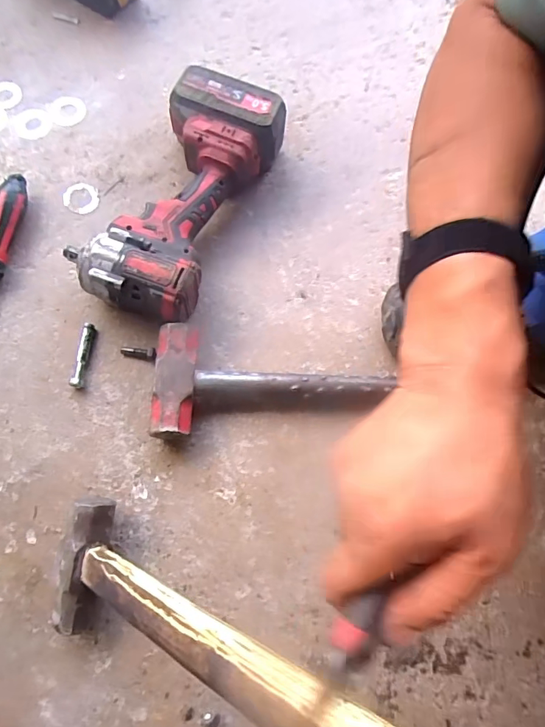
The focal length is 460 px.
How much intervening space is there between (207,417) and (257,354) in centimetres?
8.3

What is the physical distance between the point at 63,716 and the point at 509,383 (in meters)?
0.43

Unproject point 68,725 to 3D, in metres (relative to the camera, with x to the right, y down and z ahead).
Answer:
(-0.171, 0.302, 0.372)

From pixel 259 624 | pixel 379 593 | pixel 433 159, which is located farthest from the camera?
pixel 259 624

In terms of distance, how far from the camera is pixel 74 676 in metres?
0.38

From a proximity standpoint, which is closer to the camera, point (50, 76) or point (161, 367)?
point (161, 367)

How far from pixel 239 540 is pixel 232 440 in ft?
0.30

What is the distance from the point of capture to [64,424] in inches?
17.28

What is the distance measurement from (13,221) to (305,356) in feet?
1.11

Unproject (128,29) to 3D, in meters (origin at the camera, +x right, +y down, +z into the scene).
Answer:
(-0.189, -0.434, 0.582)

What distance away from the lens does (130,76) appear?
1.841ft

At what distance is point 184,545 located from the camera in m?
0.42

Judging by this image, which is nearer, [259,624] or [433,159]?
[433,159]

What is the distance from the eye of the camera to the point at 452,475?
0.20 meters

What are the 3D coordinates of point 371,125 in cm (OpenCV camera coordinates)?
(11.9, -29.0, 56.8)

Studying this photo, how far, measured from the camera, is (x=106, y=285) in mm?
420

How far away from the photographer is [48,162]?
51.7 centimetres

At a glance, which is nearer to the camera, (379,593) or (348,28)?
(379,593)

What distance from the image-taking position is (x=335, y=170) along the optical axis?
0.55m

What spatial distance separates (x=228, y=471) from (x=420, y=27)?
629 millimetres

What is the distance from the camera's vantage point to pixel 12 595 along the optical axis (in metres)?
0.40

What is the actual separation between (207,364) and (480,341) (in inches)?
11.65

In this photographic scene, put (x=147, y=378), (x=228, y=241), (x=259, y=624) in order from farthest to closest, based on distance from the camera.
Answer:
(x=228, y=241) → (x=147, y=378) → (x=259, y=624)
